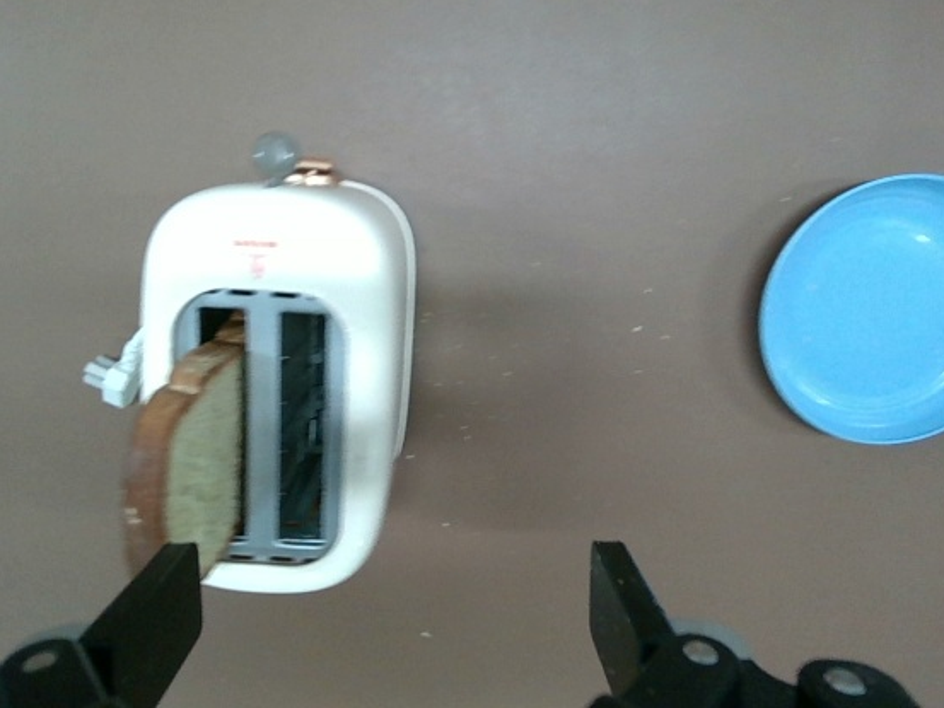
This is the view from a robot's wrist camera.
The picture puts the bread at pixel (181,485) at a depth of 286 mm.
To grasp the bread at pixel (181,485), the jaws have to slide left.
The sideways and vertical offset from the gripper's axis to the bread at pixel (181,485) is 102 mm left and 26 mm down.
